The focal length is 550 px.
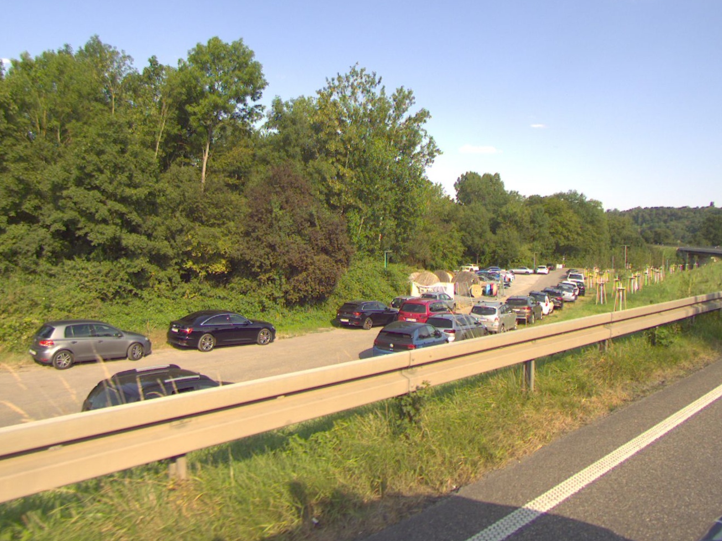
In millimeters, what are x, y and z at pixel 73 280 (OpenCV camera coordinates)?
(-14956, 547, 27093)

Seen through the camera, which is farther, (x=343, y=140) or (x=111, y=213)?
(x=343, y=140)

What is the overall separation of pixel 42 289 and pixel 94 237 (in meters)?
3.87

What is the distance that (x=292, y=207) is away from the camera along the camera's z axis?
105 ft

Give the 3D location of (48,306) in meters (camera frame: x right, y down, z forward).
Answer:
(-13.14, 1.49, 21.78)

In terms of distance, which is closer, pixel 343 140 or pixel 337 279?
pixel 337 279

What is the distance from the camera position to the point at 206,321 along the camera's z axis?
21.7 meters

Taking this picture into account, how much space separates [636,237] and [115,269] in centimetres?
4700

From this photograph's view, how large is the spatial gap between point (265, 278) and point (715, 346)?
24.9 m

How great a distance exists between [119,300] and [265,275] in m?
8.14

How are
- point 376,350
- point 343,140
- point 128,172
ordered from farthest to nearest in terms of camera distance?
point 343,140 > point 128,172 > point 376,350

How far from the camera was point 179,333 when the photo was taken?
21.2 metres

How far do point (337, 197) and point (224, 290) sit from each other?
16930 millimetres

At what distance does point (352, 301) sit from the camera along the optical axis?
29.7 meters

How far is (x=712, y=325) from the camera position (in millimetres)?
10432

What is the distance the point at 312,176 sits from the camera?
39347 mm

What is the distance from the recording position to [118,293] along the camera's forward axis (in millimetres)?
28533

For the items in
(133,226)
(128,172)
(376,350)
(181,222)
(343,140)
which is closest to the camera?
(376,350)

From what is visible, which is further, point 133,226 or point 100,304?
point 133,226

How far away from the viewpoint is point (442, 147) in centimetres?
5622

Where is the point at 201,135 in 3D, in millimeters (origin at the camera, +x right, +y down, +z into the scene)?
(-12408, -10160, 41371)

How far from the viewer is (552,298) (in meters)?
40.1

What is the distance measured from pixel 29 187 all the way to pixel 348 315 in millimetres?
18894
